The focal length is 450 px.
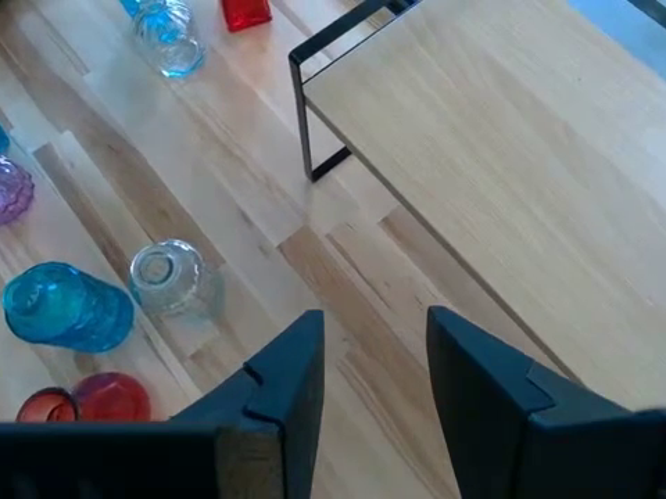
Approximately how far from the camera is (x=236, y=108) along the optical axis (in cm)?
48.1

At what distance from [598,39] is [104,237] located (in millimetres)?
453

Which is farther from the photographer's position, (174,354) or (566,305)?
(174,354)

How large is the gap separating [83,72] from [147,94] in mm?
83

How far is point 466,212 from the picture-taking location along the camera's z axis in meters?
0.284

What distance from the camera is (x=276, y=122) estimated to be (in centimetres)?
47.5

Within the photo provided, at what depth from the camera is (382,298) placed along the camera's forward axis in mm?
417

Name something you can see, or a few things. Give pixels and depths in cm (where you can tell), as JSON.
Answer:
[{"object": "clear vase", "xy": [169, 277]}, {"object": "red vase", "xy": [89, 402]}, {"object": "blue vase", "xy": [68, 308], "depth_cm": 33.4}, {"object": "shelf", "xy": [547, 180], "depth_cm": 28.8}]

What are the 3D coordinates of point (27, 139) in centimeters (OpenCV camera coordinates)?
(-32.6, -11.7, 47.6)

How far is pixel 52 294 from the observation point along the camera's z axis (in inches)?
12.87

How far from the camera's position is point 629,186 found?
0.936 ft

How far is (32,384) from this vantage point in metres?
0.400

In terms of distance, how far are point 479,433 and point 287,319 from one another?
1.136 ft

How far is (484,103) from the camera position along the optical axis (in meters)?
0.306

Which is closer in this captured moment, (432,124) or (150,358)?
(432,124)

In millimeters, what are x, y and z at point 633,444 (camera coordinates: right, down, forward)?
(29, 19, 42)

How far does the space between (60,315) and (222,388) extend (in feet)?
1.060

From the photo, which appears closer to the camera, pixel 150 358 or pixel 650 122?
pixel 650 122
